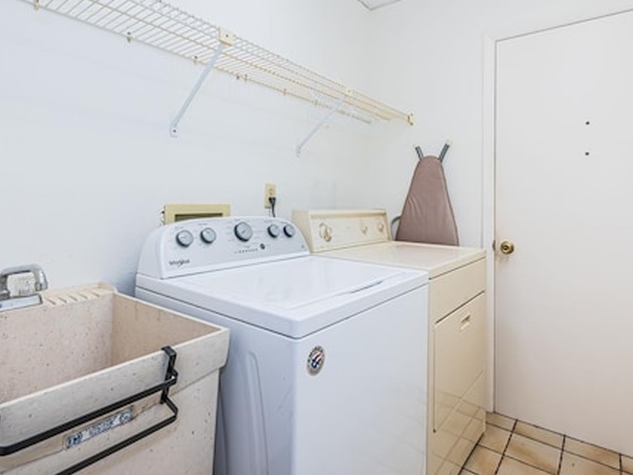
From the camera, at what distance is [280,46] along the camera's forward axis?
1950mm

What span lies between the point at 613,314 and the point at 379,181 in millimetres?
1428

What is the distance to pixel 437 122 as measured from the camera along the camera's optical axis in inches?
94.0

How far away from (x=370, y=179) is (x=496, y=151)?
788 mm

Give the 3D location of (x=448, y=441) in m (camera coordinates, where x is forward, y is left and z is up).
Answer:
(1.59, -0.52, -0.80)

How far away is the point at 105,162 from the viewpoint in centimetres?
130

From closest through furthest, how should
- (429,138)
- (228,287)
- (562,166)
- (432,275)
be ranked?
(228,287), (432,275), (562,166), (429,138)

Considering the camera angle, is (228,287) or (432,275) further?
(432,275)

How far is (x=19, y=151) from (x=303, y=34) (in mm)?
1507

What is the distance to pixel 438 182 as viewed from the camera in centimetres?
233

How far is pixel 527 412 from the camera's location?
2.20 m

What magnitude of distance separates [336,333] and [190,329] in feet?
1.19

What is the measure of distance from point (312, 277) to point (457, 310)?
2.22ft

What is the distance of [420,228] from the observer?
236cm

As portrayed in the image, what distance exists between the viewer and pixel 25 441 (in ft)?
2.01

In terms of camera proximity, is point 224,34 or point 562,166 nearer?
point 224,34

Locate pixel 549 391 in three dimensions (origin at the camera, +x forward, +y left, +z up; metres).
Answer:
(2.14, -1.22, -0.81)

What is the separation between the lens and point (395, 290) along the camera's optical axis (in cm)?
117

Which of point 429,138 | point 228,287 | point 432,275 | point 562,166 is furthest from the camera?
point 429,138

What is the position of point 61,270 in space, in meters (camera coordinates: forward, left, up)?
(1.21, 0.78, -0.10)

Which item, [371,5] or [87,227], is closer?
[87,227]

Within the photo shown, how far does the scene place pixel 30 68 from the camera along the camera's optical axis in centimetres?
112

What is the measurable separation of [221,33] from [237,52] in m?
0.46
